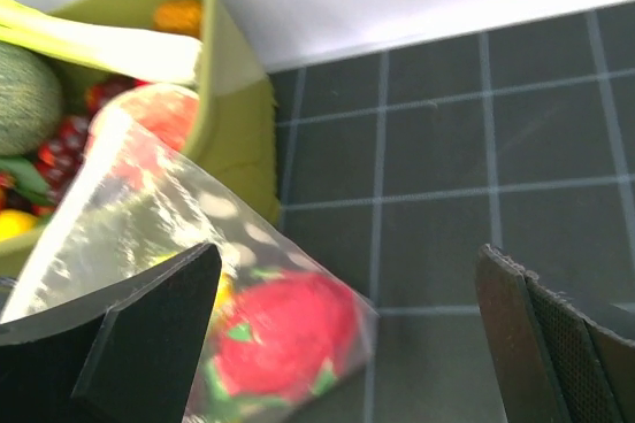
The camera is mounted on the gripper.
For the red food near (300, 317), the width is 103 mm.
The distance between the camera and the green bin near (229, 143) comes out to 368 mm.
